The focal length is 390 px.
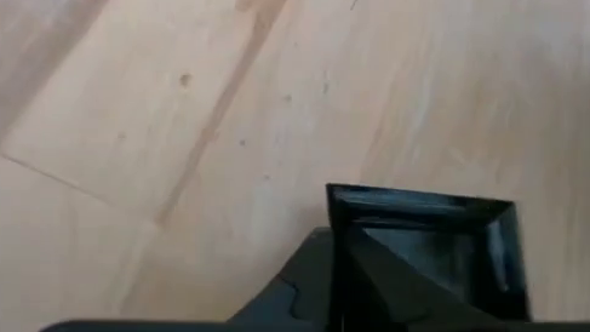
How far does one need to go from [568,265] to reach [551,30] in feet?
0.319

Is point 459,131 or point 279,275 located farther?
point 459,131

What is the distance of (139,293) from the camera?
10.0 centimetres

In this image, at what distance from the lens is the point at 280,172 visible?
11.8 cm

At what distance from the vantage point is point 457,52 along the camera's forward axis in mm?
148

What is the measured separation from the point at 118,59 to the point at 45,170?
3.8 cm

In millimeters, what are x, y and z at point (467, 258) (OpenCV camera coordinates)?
(55, 29, 123)

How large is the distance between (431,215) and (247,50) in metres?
0.077

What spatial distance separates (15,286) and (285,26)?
4.26 inches

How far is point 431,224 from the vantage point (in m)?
0.121

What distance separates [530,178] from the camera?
14.0 cm

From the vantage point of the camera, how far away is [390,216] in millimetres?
116

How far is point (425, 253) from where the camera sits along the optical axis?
0.121m

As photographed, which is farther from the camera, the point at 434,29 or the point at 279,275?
the point at 434,29

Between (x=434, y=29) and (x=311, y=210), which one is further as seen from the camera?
(x=434, y=29)

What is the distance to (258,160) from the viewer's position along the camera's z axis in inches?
4.64

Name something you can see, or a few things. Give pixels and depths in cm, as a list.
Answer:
- square glossy black mini plate (431,245): 12.2 cm

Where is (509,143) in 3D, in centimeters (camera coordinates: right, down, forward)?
(7.8, -0.8, 14.2)
